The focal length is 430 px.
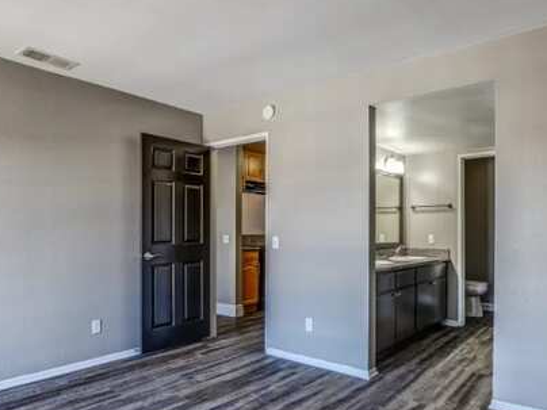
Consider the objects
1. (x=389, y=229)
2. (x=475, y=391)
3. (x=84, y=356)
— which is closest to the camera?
(x=475, y=391)

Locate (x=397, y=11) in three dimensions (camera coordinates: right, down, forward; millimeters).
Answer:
(731, -1132, 2563)

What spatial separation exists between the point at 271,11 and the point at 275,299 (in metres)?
2.48

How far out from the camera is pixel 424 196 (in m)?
5.63

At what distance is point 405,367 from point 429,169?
2.89 metres

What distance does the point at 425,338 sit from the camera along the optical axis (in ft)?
14.9

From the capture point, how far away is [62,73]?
3686 mm

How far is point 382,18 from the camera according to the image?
265 centimetres

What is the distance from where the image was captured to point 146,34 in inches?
116

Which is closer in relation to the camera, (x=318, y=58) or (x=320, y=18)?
(x=320, y=18)

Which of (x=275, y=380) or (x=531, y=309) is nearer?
(x=531, y=309)

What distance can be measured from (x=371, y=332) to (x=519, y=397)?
44.5 inches

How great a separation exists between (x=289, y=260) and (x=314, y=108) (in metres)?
1.38

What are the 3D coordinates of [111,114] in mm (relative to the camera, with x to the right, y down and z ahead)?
(-1474, -821, 4050)

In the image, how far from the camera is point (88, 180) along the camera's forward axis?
3.84 meters

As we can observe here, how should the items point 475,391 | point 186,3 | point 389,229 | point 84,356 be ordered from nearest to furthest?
point 186,3
point 475,391
point 84,356
point 389,229

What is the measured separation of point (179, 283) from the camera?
4.38m

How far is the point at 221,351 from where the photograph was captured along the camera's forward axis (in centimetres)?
416

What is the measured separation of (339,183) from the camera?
3.61 metres

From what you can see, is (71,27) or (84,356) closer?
(71,27)

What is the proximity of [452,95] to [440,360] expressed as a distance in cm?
232

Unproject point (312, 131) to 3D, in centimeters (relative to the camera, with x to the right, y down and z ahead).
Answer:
(35, -64, 382)

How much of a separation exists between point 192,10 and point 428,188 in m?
4.02
